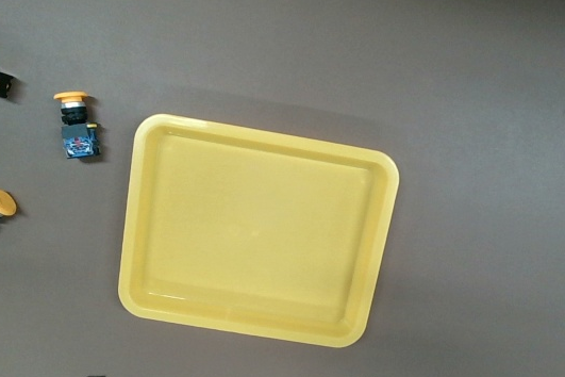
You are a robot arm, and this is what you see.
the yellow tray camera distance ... 553 millimetres
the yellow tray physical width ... 332 millimetres
